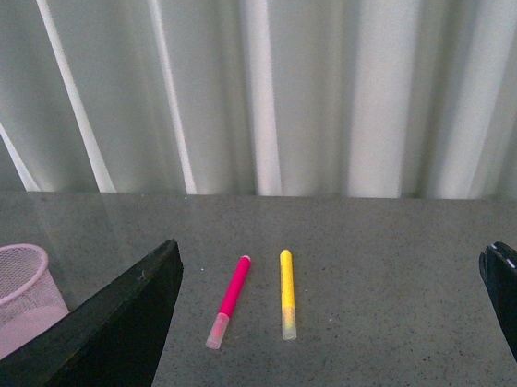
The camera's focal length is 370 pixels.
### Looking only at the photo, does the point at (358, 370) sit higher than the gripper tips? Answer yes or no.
no

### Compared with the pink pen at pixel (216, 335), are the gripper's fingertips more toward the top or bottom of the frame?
top

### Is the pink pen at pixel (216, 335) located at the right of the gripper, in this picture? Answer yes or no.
no

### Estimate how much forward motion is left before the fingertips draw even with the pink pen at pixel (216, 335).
18.2 centimetres

